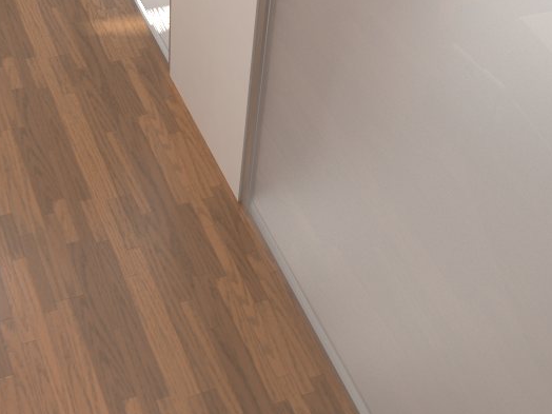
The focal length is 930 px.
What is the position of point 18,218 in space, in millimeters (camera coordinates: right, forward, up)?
(-853, 3055, -39)

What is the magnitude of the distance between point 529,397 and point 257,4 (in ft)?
4.26

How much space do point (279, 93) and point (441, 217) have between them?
817 millimetres

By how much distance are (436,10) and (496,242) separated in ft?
1.51

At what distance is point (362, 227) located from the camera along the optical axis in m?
2.36

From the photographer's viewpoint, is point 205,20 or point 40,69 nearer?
point 205,20

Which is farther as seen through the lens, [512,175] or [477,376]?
[477,376]

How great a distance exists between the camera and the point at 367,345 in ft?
8.30

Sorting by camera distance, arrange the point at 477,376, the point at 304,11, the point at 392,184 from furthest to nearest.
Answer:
the point at 304,11, the point at 392,184, the point at 477,376

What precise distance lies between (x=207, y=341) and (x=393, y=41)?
3.96ft

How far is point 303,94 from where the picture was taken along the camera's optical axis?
8.18 feet

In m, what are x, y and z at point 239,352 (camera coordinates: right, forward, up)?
(-0.11, 2.80, -0.43)

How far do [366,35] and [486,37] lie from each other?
1.48 feet

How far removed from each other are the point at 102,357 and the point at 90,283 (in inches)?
10.7

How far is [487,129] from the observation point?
175 centimetres

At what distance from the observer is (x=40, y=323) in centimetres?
279

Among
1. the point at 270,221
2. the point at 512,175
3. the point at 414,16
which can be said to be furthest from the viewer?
the point at 270,221

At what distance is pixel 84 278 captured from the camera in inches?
115

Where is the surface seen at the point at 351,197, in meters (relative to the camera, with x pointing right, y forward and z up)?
(0.19, 2.38, 0.03)

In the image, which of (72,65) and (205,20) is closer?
(205,20)

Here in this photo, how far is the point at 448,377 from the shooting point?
2.15 m

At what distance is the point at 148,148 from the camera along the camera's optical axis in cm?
333

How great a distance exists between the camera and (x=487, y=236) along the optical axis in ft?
6.07
